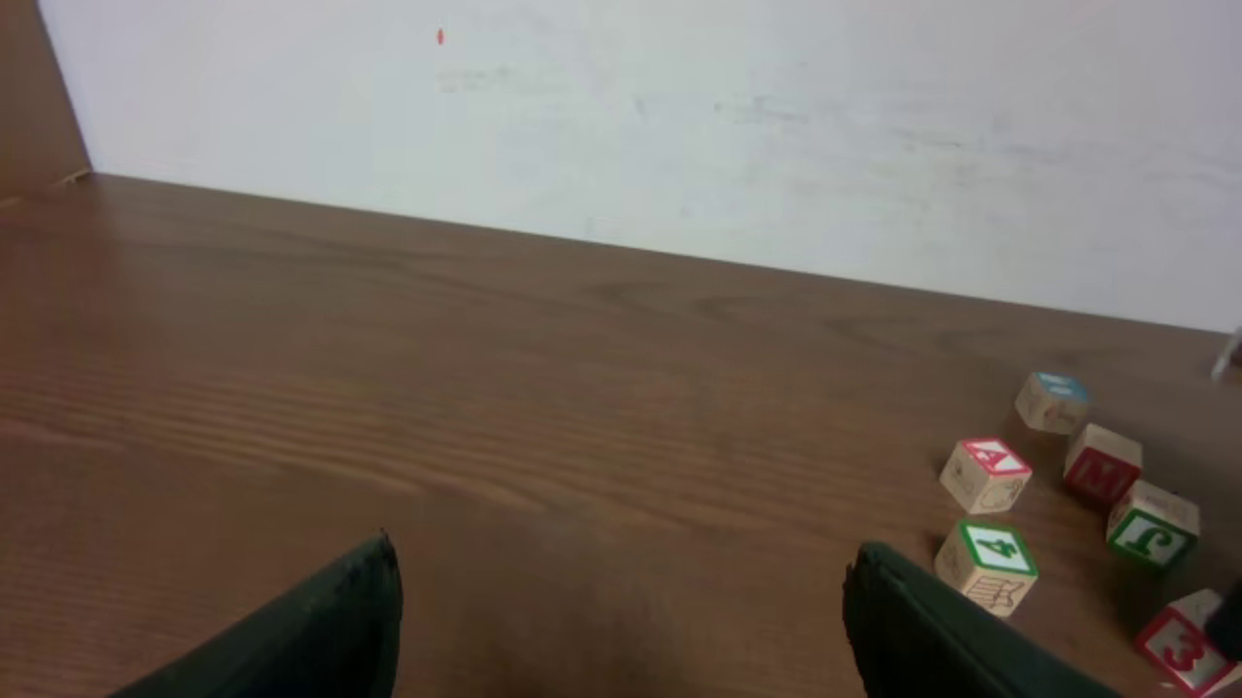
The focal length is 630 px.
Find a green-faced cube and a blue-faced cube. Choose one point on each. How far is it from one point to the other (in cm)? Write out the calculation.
Green-faced cube: at (1153, 520), depth ≈ 32.9 cm
Blue-faced cube: at (1054, 400), depth ≈ 41.9 cm
Gap in the image plane ≈ 5.7 cm
Depth gap = 41.9 − 32.9 = 9.0 cm
Straight-line distance = √(gap in the image plane² + depth gap²) = √(5.7² + 9.0²) = 10.7 cm
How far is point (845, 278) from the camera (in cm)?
61.1
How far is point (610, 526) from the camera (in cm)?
31.9
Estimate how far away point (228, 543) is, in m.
0.284
